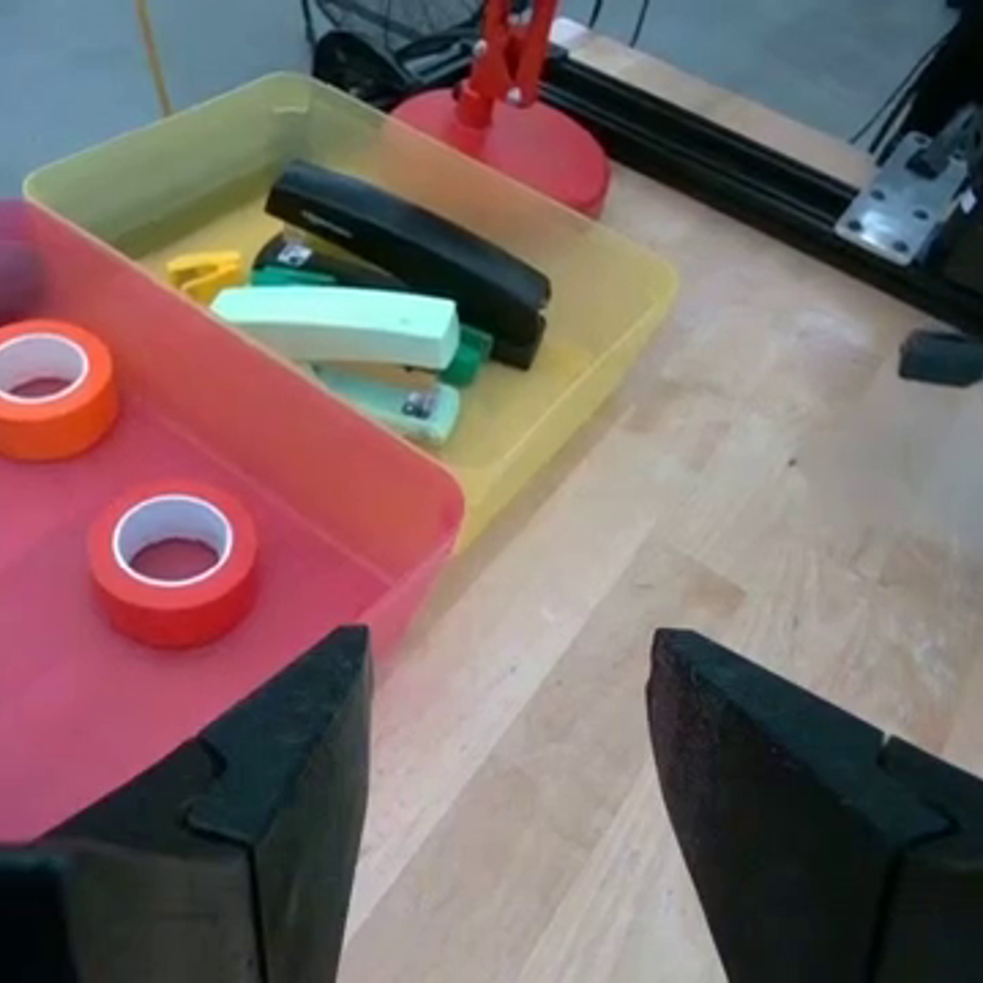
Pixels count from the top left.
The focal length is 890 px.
To spot the pink bin at <6, 711> near the beginning of an edge-to-edge sweep of the photo, should the sweep begin at the right or left edge?
left
To bring the pink bin at <6, 711> to the middle of the view, should the viewport pan left or right?
left
